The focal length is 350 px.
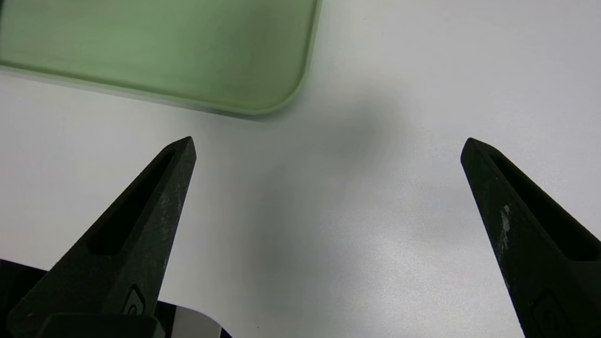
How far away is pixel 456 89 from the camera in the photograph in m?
0.220

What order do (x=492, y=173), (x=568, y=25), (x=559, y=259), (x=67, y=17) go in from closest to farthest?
1. (x=559, y=259)
2. (x=492, y=173)
3. (x=568, y=25)
4. (x=67, y=17)

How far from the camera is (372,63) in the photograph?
22.6cm

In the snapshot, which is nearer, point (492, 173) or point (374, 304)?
point (492, 173)

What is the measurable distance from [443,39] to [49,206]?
30.1 centimetres

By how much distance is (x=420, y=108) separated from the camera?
22.3 cm

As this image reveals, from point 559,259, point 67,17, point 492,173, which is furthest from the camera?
point 67,17

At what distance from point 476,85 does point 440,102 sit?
0.024 metres

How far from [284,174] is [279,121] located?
3.6cm

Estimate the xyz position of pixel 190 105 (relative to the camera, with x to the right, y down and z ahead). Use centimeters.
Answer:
(-7.7, -4.4, 24.2)

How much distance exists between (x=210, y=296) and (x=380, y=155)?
0.152 m

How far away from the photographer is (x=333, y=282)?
0.234m

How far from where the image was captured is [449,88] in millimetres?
221

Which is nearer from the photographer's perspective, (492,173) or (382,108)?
(492,173)

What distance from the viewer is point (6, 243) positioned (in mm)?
264

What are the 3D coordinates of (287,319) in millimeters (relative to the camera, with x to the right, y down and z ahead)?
(-9, 103, 239)

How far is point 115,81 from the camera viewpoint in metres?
0.247

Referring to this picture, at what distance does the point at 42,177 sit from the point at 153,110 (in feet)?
0.336

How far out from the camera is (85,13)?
24.8cm

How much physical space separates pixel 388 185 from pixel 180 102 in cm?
15.2

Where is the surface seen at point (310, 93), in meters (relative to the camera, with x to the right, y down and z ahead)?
(0.007, -0.050, 0.232)

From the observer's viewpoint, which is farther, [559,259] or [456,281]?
[456,281]

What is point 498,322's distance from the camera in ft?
0.726
